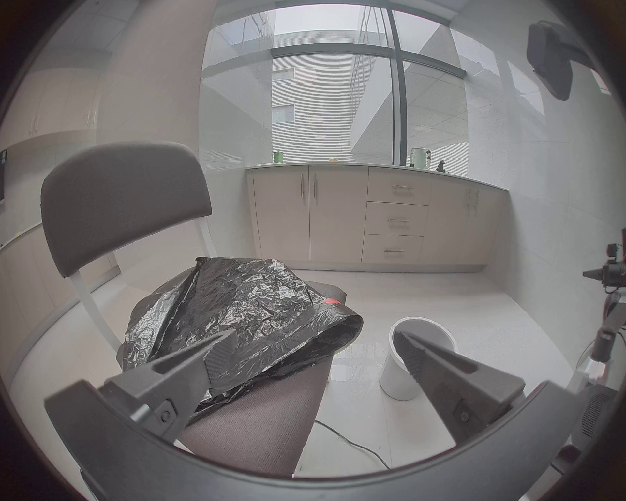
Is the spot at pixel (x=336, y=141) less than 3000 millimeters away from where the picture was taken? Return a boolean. True
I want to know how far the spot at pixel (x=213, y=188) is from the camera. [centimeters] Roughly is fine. About 71 centimeters
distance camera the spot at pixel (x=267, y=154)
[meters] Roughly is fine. About 1.34 meters
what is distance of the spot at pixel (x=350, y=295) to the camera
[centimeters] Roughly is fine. About 106 centimeters
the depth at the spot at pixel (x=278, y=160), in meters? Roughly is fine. About 1.21 meters
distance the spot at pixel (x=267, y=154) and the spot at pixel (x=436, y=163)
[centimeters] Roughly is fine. About 158 centimeters
